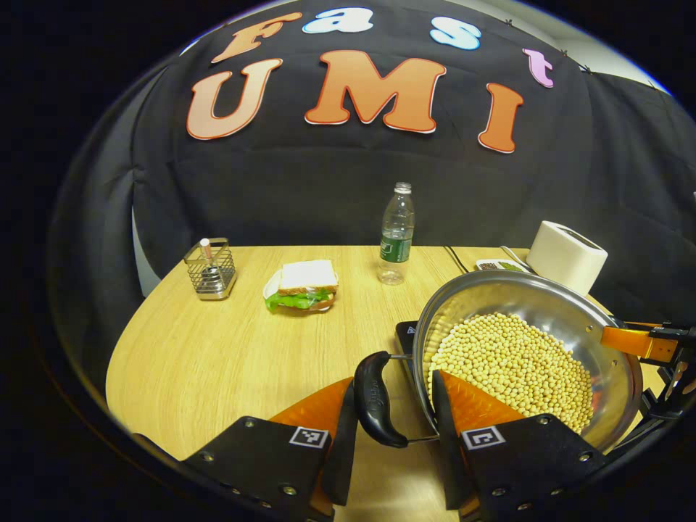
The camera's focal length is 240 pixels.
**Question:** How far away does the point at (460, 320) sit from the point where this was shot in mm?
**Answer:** 232

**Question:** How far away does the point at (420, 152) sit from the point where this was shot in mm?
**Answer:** 552

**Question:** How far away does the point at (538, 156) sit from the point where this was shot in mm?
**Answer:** 515

